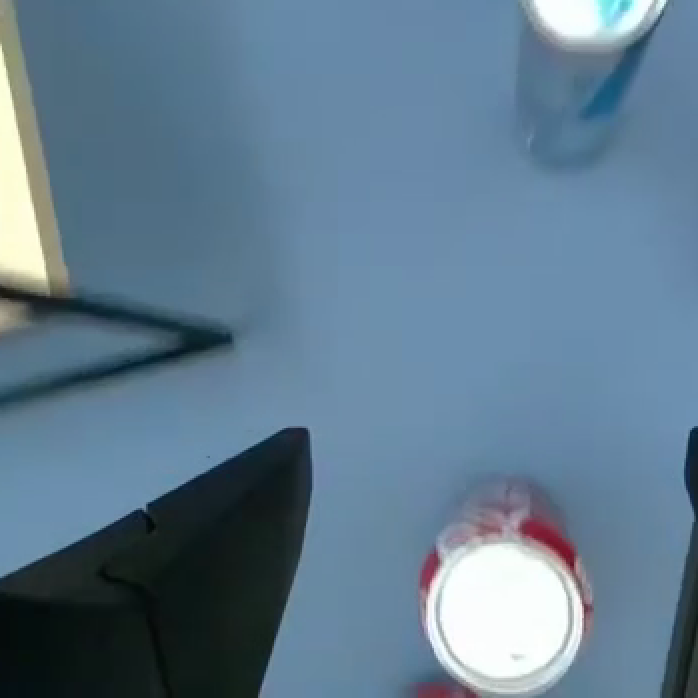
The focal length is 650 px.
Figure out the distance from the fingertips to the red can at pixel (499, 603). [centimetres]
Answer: about 14.7 centimetres
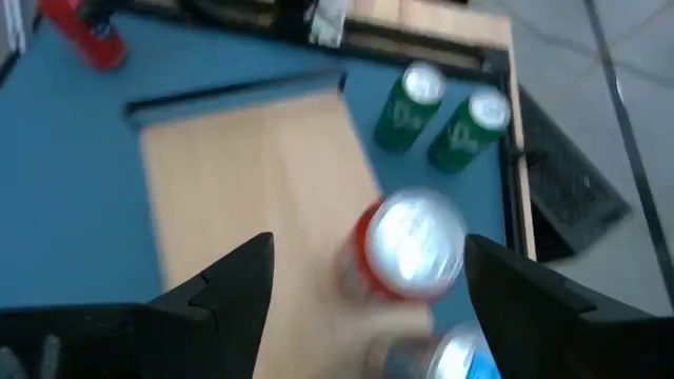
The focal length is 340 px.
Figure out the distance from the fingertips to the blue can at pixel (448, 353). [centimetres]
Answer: about 7.9 centimetres
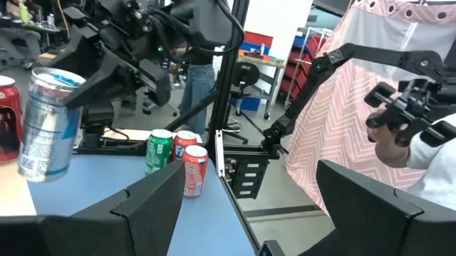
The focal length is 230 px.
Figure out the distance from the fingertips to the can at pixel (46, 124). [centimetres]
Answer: about 27.9 centimetres
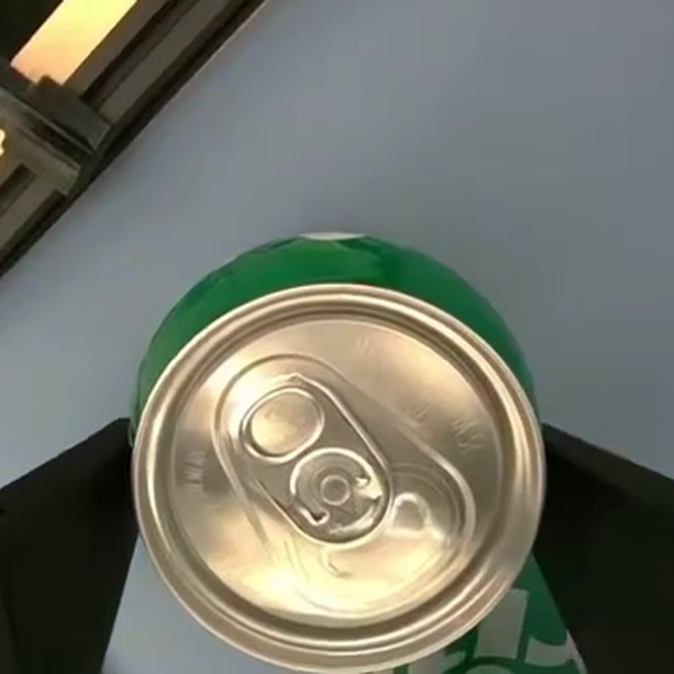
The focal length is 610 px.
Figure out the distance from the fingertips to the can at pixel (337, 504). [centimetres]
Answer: about 2.5 centimetres
